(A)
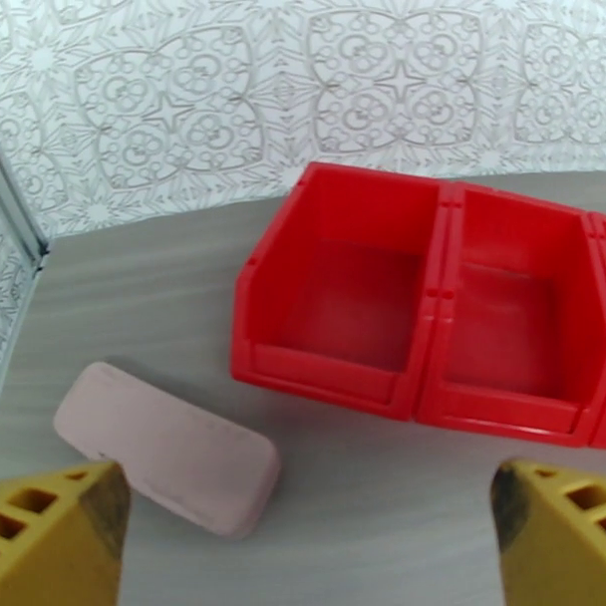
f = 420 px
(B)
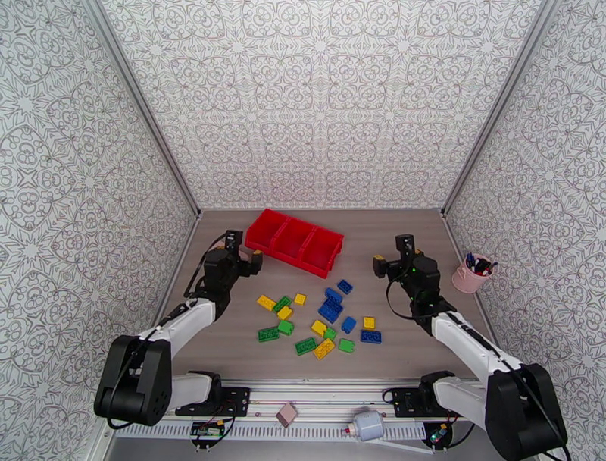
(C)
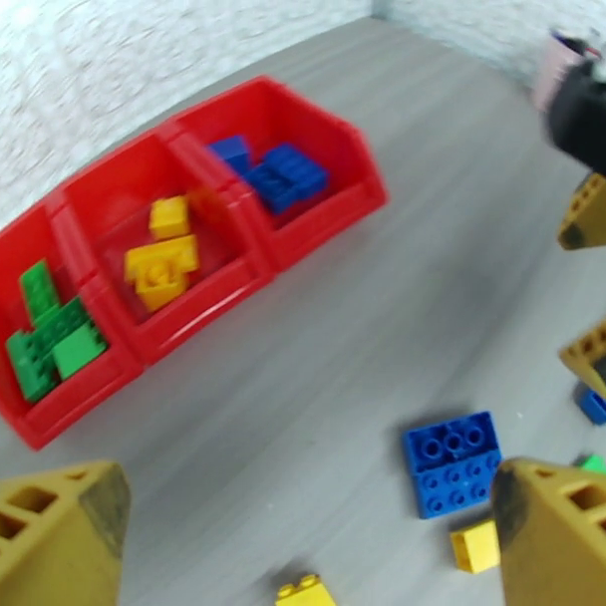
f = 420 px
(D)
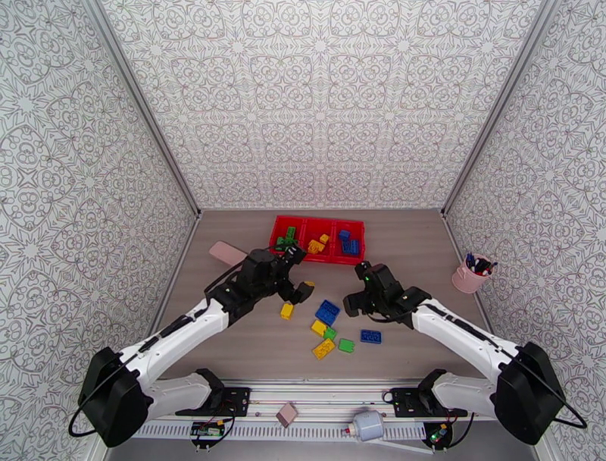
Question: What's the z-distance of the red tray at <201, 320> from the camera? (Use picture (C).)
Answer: about 29.7 cm

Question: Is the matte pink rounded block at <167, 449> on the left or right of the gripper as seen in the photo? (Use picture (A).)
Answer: left

